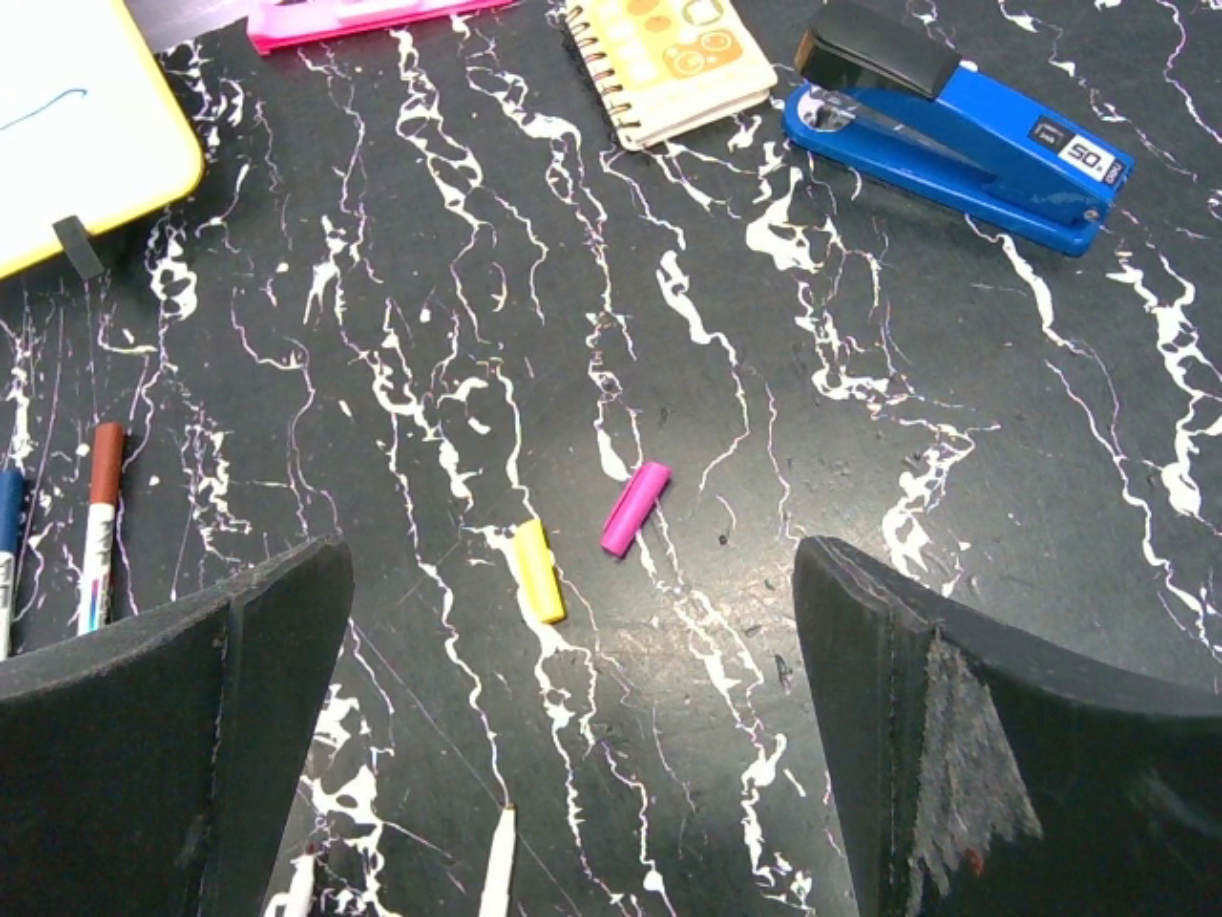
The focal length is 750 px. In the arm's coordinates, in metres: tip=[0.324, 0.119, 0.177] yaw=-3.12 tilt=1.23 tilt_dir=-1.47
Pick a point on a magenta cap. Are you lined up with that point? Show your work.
Magenta cap: pixel (638, 497)
Where the gripper would land if it went straight down: (669, 640)
Gap right in the picture ≈ -0.009 m
Gap up in the picture ≈ 0.057 m
Picture right, in the arm's axes = (cos(yaw), sin(yaw)) = (cos(-3.12), sin(-3.12)) = (-1.000, -0.022)
Picture up, in the arm's axes = (-sin(yaw), cos(yaw)) = (0.022, -1.000)
Move = gap right · picture right + gap up · picture up = -0.009 · (-1.000, -0.022) + 0.057 · (0.022, -1.000) = (0.010, -0.057) m
Goal = tip + move = (0.324, 0.119) + (0.010, -0.057) = (0.334, 0.062) m
Length of the move = √(0.010² + (-0.057)²) = 0.058 m
Lined up (within 0.02 m)? 0.058 ≥ 0.02, so no
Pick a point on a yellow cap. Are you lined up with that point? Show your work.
Yellow cap: pixel (537, 568)
Where the gripper would land if it went straight down: (669, 640)
Gap right in the picture ≈ -0.051 m
Gap up in the picture ≈ 0.030 m
Picture right, in the arm's axes = (cos(yaw), sin(yaw)) = (cos(-3.12), sin(-3.12)) = (-1.000, -0.022)
Picture up, in the arm's axes = (-sin(yaw), cos(yaw)) = (0.022, -1.000)
Move = gap right · picture right + gap up · picture up = -0.051 · (-1.000, -0.022) + 0.030 · (0.022, -1.000) = (0.052, -0.029) m
Goal = tip + move = (0.324, 0.119) + (0.052, -0.029) = (0.376, 0.090) m
Length of the move = √(0.052² + (-0.029)²) = 0.060 m
Lined up (within 0.02 m)? 0.060 ≥ 0.02, so no
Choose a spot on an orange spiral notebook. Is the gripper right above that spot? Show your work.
Orange spiral notebook: pixel (676, 65)
Where the gripper would land if it went straight down: (669, 640)
Gap right in the picture ≈ 0.016 m
Gap up in the picture ≈ 0.283 m
Picture right, in the arm's axes = (cos(yaw), sin(yaw)) = (cos(-3.12), sin(-3.12)) = (-1.000, -0.022)
Picture up, in the arm's axes = (-sin(yaw), cos(yaw)) = (0.022, -1.000)
Move = gap right · picture right + gap up · picture up = 0.016 · (-1.000, -0.022) + 0.283 · (0.022, -1.000) = (-0.010, -0.283) m
Goal = tip + move = (0.324, 0.119) + (-0.010, -0.283) = (0.314, -0.164) m
Length of the move = √((-0.010)² + (-0.283)²) = 0.283 m
Lined up (within 0.02 m)? 0.283 ≥ 0.02, so no
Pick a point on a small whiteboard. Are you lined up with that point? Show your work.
Small whiteboard: pixel (100, 148)
Where the gripper would land if it went straight down: (669, 640)
Gap right in the picture ≈ -0.276 m
Gap up in the picture ≈ 0.248 m
Picture right, in the arm's axes = (cos(yaw), sin(yaw)) = (cos(-3.12), sin(-3.12)) = (-1.000, -0.022)
Picture up, in the arm's axes = (-sin(yaw), cos(yaw)) = (0.022, -1.000)
Move = gap right · picture right + gap up · picture up = -0.276 · (-1.000, -0.022) + 0.248 · (0.022, -1.000) = (0.281, -0.242) m
Goal = tip + move = (0.324, 0.119) + (0.281, -0.242) = (0.605, -0.123) m
Length of the move = √(0.281² + (-0.242)²) = 0.371 m
Lined up (within 0.02 m)? 0.371 ≥ 0.02, so no
